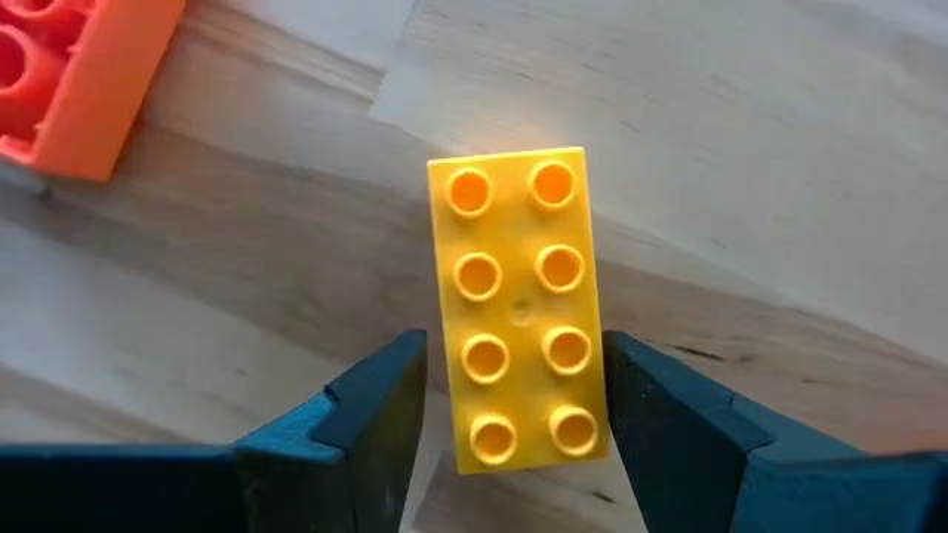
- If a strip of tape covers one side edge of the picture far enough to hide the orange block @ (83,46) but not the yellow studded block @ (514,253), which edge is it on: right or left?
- Left
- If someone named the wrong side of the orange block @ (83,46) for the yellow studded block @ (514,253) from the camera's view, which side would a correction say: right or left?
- Right
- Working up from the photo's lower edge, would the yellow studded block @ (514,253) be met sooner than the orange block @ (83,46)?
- Yes
